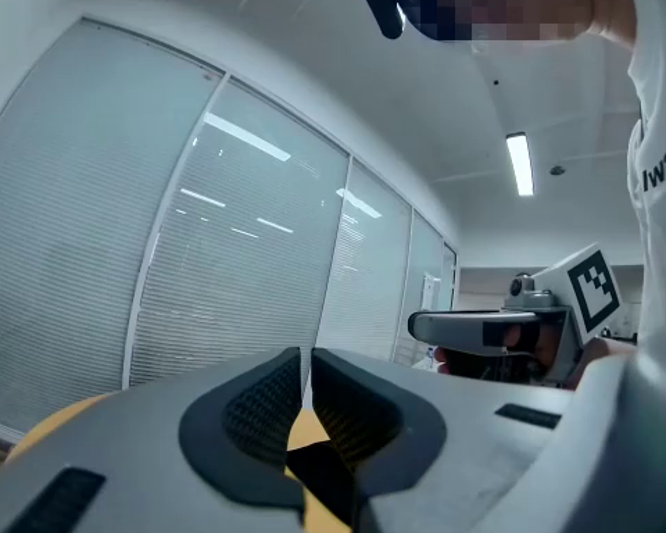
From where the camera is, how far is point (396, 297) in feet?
7.22

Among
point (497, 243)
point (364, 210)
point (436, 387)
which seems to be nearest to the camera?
point (436, 387)

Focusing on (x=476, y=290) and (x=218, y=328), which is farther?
(x=476, y=290)

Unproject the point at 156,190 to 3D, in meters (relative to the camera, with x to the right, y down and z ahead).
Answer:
(-0.837, -0.352, 0.749)

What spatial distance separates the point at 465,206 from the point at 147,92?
5.01 meters

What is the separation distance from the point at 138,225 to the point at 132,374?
72.8cm

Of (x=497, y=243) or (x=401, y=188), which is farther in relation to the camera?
(x=497, y=243)

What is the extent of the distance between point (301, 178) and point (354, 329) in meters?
1.27

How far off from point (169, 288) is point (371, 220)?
162.7 centimetres

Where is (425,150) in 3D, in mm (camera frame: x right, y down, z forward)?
(1413, -1685, 2762)

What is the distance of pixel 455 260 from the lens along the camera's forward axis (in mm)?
3838

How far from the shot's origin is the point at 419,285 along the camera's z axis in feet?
8.53

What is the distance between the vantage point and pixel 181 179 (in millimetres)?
826

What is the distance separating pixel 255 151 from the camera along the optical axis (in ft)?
3.60

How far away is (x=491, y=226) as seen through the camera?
362.6 centimetres

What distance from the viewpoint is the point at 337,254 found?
1.58m

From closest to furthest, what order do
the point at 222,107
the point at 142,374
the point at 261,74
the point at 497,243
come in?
the point at 142,374
the point at 222,107
the point at 261,74
the point at 497,243

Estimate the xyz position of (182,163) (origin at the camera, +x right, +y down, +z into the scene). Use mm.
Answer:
(-751, -518, 815)

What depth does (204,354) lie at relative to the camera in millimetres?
952

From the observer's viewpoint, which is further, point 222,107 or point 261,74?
point 261,74

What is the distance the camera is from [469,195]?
362.3 cm

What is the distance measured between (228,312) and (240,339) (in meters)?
0.18

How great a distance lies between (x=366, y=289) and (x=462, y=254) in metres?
3.11
